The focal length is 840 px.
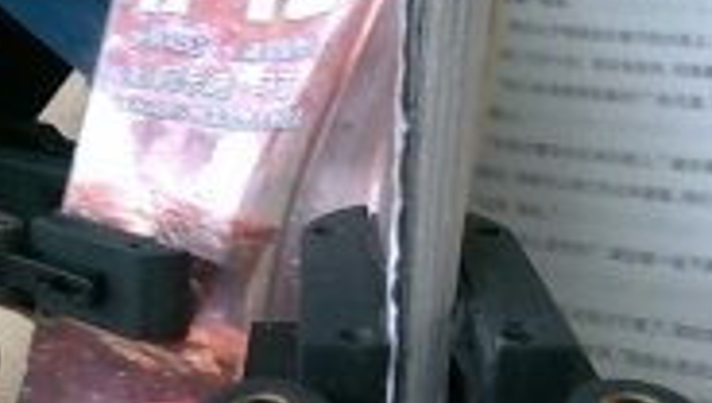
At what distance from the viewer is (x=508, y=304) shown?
0.086m

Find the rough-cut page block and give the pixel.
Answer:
(443,145)

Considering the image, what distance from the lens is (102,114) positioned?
0.201m

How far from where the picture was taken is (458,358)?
85 mm

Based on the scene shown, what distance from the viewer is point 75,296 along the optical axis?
0.188 m

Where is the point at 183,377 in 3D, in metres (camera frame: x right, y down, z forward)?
(-0.040, 0.040, 0.191)

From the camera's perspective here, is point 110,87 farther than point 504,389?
Yes

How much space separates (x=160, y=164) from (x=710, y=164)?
0.123 metres

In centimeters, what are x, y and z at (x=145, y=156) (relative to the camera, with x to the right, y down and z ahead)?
(-4.9, -1.0, 19.4)

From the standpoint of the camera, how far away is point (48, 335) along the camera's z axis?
206mm

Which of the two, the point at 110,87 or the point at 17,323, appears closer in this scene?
the point at 110,87

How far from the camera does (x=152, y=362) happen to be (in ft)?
0.637

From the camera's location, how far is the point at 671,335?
0.579 ft

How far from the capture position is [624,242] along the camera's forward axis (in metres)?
0.194

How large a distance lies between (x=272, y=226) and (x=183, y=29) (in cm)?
5.2

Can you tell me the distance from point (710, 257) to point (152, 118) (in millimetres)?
127
